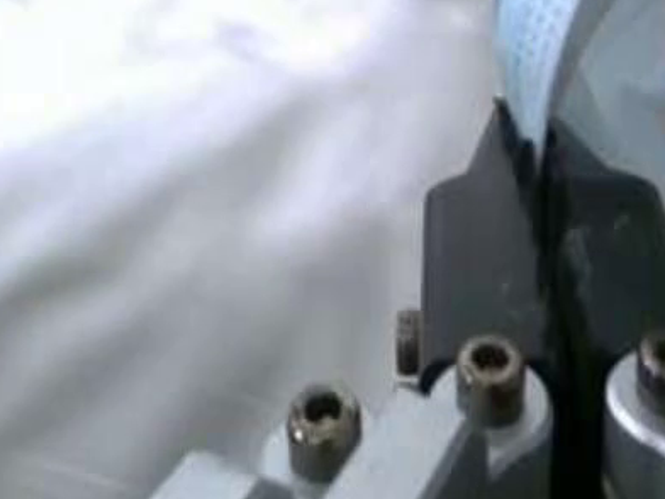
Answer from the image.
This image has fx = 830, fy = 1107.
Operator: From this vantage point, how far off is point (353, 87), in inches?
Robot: 16.5
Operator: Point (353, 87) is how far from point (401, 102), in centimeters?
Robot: 2.9
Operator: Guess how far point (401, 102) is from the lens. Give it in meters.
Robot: 0.404
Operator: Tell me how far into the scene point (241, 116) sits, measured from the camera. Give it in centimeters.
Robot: 42.6
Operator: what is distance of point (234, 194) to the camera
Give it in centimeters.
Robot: 40.0
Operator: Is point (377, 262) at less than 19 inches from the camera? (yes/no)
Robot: yes
